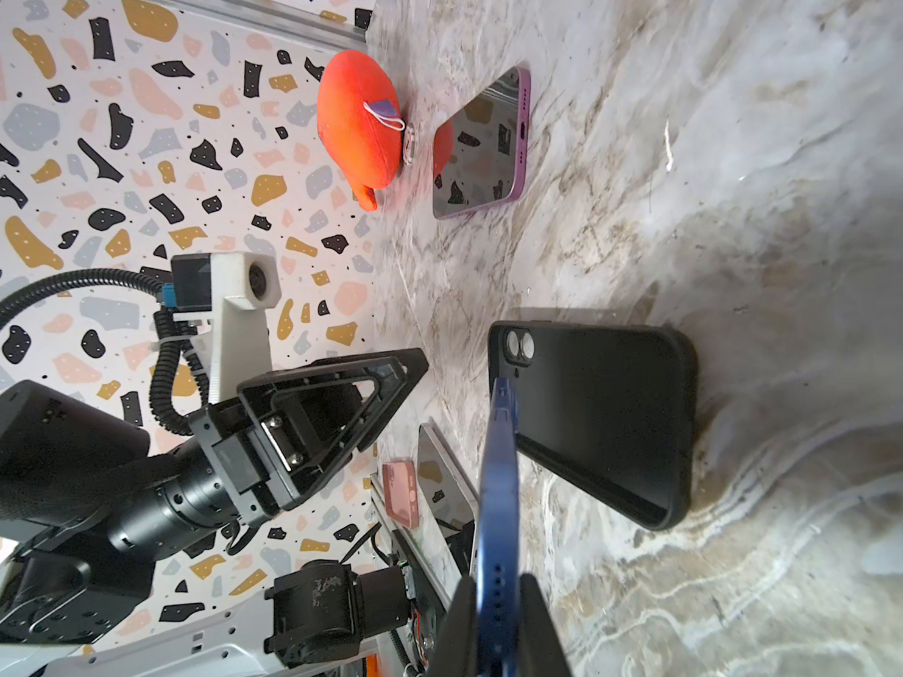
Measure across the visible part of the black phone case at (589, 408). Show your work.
Real size ≈ 7.4 cm
Edge pixels: (586, 491), (594, 326)
Apparent size = sqrt((594 - 586)^2 + (491 - 326)^2) = 165 px
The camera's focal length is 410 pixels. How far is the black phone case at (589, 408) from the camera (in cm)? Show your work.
Distance = focal length * real size / apparent size = 410 * 7.4 / 165 = 18.4 cm
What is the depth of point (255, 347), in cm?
25.2
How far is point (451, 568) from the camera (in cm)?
39.0
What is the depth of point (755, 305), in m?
0.129
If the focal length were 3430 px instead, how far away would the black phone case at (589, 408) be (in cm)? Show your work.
Distance = focal length * real size / apparent size = 3430 * 7.4 / 165 = 153.8 cm
